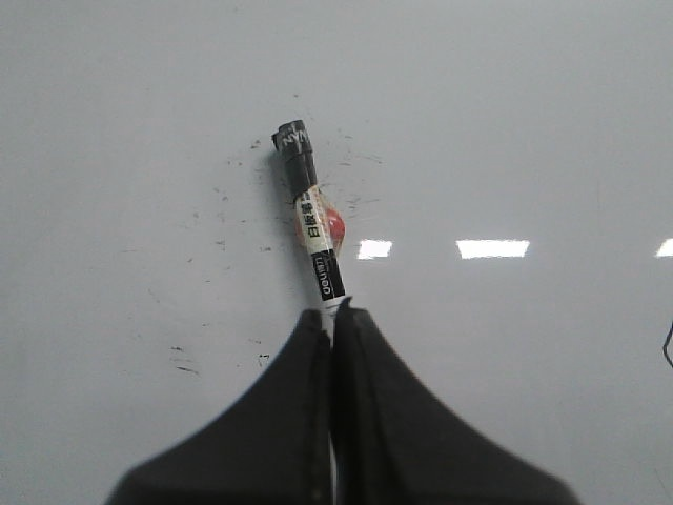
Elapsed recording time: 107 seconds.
<question>Need depth of the whiteboard @ <526, 126> from the camera. Give it in m. Return JSON.</question>
<answer>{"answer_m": 0.335}</answer>
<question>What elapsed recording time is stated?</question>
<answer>The stated elapsed recording time is 107 seconds.</answer>
<question>Range to the point at <584, 83>? Give it in m. Return JSON.</question>
<answer>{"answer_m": 0.340}</answer>
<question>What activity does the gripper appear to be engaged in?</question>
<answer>The gripper appears to be picking up or manipulating a marker at a white surface.</answer>
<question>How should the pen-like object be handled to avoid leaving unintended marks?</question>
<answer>It should be held steadily by its barrel, with its tip kept clear of surfaces that are not to be marked.</answer>
<question>The marker @ <312, 225> or the point at <416, 456>: which one is farther away from the camera? Return JSON.</question>
<answer>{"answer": "marker @ <312, 225>"}</answer>
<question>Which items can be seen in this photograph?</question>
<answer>A marker, a round red object, a glossy white surface and dark gripper fingers.</answer>
